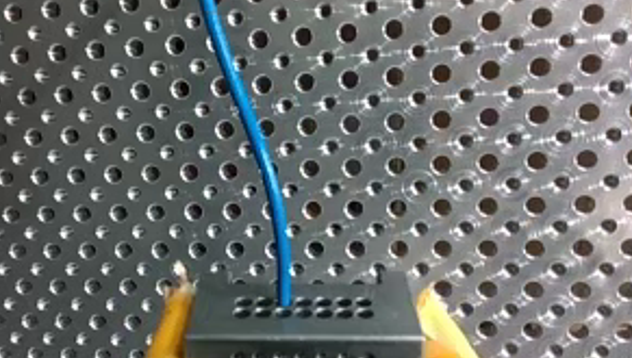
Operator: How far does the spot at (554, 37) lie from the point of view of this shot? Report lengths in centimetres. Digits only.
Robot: 28.1
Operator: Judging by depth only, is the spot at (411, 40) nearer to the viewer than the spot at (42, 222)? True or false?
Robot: true
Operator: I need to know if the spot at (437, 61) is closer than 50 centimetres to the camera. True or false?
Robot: true
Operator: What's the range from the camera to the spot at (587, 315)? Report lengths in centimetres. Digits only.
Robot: 30.1
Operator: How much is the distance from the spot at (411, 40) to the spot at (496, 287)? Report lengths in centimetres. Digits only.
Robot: 12.0
